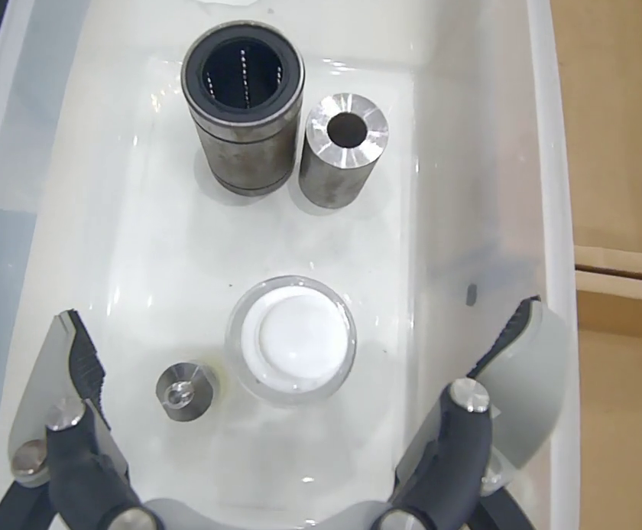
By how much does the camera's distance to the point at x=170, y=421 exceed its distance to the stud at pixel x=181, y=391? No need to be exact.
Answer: About 0.04 m.
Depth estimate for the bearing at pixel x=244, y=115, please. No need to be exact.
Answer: Estimated at 0.15 m.
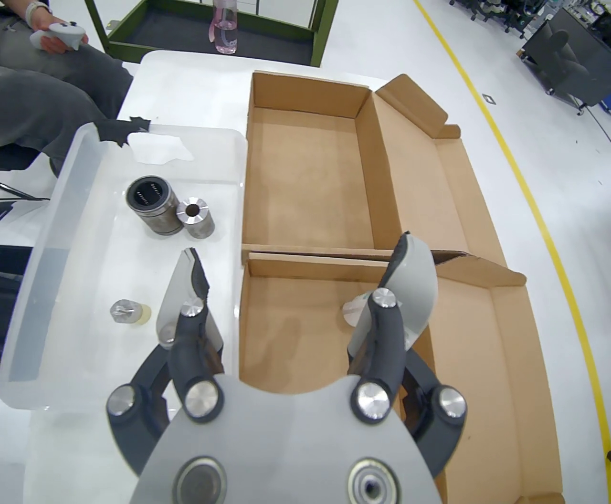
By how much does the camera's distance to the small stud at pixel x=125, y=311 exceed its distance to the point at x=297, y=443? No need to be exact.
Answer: About 0.19 m.
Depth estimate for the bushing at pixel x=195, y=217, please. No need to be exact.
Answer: Estimated at 0.29 m.
